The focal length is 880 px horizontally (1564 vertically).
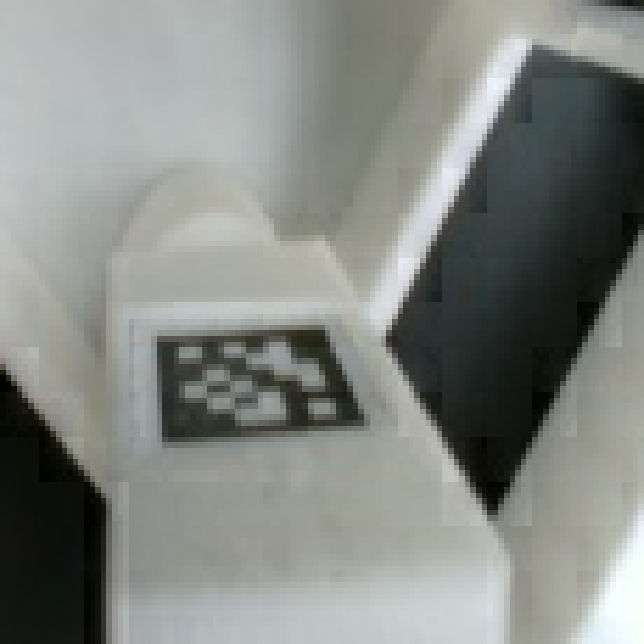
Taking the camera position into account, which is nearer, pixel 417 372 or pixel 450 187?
pixel 450 187

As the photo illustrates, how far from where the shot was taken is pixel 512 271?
0.170m

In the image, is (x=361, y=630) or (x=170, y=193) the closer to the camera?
(x=361, y=630)

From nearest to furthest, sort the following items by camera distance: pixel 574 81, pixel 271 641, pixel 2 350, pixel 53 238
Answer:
pixel 271 641, pixel 2 350, pixel 53 238, pixel 574 81

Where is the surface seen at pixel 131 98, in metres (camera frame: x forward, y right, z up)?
(0.146, -0.032, 0.021)

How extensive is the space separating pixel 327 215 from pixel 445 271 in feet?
0.081

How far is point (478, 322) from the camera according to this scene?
0.170m

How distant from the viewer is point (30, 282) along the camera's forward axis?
142 mm

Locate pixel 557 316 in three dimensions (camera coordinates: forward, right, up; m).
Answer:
(0.174, 0.044, 0.001)

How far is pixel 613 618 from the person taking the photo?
150 mm

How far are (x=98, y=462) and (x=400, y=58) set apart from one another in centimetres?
6.6

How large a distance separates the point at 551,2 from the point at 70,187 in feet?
0.254

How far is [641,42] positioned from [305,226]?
0.219ft

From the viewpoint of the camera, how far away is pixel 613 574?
0.149 m

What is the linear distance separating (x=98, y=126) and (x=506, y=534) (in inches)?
3.36

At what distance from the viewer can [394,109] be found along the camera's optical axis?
0.157 m

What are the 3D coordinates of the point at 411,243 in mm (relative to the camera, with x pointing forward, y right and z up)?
(138, 14, 7)

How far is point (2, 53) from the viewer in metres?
0.140

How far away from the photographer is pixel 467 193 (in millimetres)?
166

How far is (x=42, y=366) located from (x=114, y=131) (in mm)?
30

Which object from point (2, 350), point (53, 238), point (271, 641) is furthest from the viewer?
point (53, 238)

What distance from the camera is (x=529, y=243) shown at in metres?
0.170

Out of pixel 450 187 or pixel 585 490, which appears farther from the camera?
pixel 585 490
